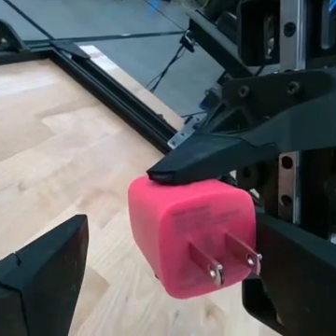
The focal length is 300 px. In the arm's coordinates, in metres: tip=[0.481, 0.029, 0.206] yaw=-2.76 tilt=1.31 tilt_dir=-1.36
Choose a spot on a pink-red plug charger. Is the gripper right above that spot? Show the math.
Pink-red plug charger: pixel (191, 231)
Going straight down, the gripper lands at: (166, 224)
Error right in the picture ≈ 0.001 m
Error up in the picture ≈ -0.011 m
Picture right, in the arm's axes = (cos(yaw), sin(yaw)) = (cos(-2.76), sin(-2.76)) = (-0.928, -0.372)
Picture up, in the arm's axes = (-sin(yaw), cos(yaw)) = (0.372, -0.928)
Move = error right × picture right + error up × picture up = 0.001 × (-0.928, -0.372) + (-0.011) × (0.372, -0.928) = (-0.005, 0.010) m
Target = tip + move = (0.481, 0.029) + (-0.005, 0.010) = (0.476, 0.039) m
Length of the move = √((-0.005)² + 0.010²) = 0.011 m
Lined up (within 0.02 m)? 0.011 < 0.02, so yes
